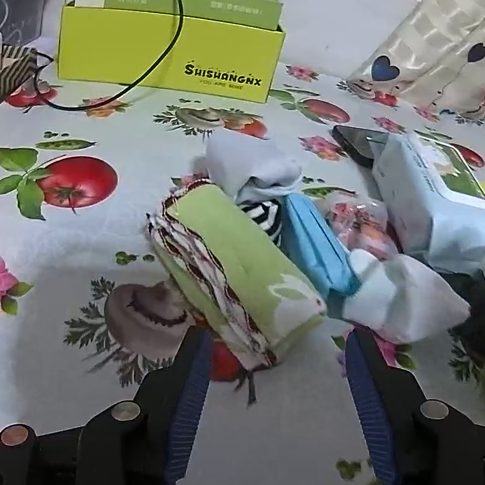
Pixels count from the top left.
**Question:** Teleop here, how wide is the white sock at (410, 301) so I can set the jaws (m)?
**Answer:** 0.050 metres

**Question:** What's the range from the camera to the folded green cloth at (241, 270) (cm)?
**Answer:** 19.1 centimetres

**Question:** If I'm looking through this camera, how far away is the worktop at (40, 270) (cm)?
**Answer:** 19.4 centimetres

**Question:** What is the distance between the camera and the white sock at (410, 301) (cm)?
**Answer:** 19.6 centimetres

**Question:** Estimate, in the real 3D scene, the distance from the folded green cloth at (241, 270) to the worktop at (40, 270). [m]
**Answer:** 0.119 metres

